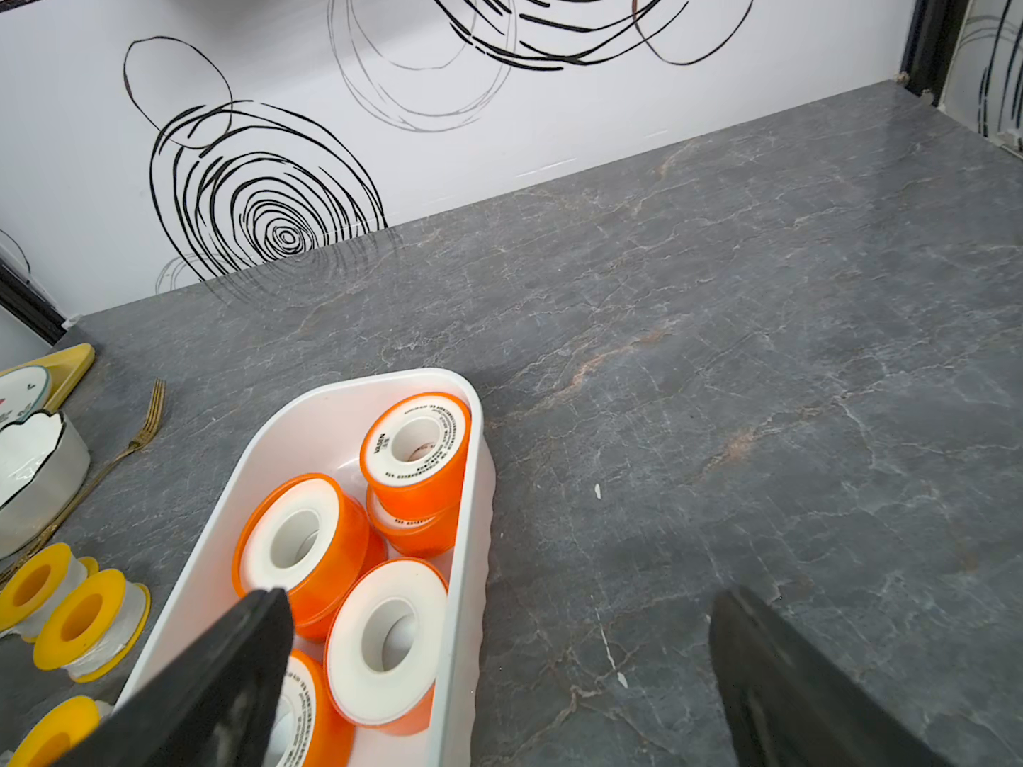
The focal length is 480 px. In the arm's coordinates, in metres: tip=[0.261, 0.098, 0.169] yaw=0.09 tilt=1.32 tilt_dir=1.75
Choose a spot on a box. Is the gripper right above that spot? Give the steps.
Box: pixel (473, 550)
Going straight down, the gripper lands at: (634, 766)
Error right in the picture ≈ -0.054 m
Error up in the picture ≈ 0.070 m
Picture right, in the arm's axes = (cos(yaw), sin(yaw)) = (cos(0.09), sin(0.09)) = (0.996, 0.090)
Picture up, in the arm's axes = (-sin(yaw), cos(yaw)) = (-0.090, 0.996)
Move = error right × picture right + error up × picture up = -0.054 × (0.996, 0.090) + 0.070 × (-0.090, 0.996) = (-0.060, 0.065) m
Target = tip + move = (0.261, 0.098) + (-0.060, 0.065) = (0.201, 0.163) m
Length of the move = √((-0.060)² + 0.065²) = 0.088 m
Lined up (within 0.02 m)? 0.088 ≥ 0.02, so no
